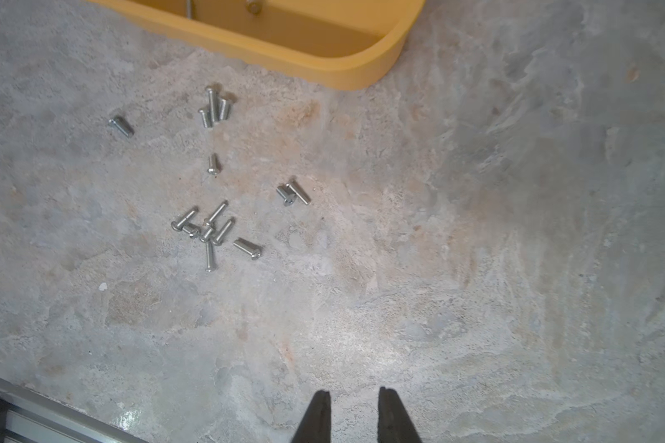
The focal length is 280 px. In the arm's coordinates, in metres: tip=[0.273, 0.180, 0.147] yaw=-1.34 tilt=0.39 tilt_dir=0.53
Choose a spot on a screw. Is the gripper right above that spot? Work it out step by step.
Screw: pixel (117, 121)
Spot straight below the gripper: (376, 292)
Error right in the image ≈ -0.216 m
Error up in the image ≈ 0.129 m
Image right, in the arm's axes = (cos(yaw), sin(yaw)) = (cos(-1.34), sin(-1.34)) = (0.229, -0.973)
Image up, in the arm's axes = (-sin(yaw), cos(yaw)) = (0.973, 0.229)
Move = error right × image right + error up × image up = -0.216 × (0.229, -0.973) + 0.129 × (0.973, 0.229) = (0.076, 0.240) m
New position = tip + move = (0.273, 0.180) + (0.076, 0.240) = (0.349, 0.420) m
Length of the move = √(0.076² + 0.240²) = 0.252 m
Lined up (within 0.02 m)? 0.252 ≥ 0.02, so no
